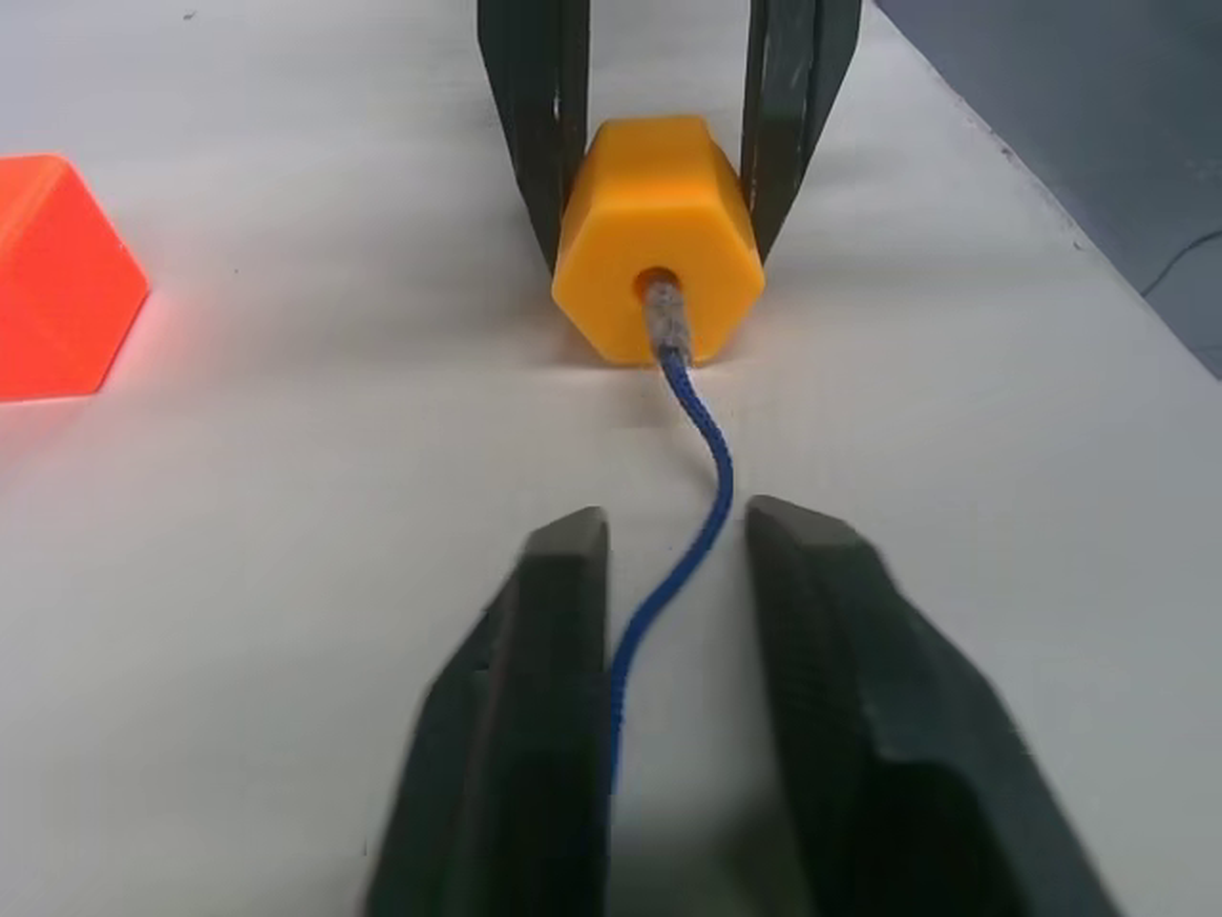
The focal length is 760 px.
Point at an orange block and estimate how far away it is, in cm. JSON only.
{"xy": [58, 277], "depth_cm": 12.0}
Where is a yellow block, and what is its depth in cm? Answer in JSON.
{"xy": [659, 268], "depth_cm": 10.8}
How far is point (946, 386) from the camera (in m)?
0.12
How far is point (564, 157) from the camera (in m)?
0.12
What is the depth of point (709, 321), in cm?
11.6
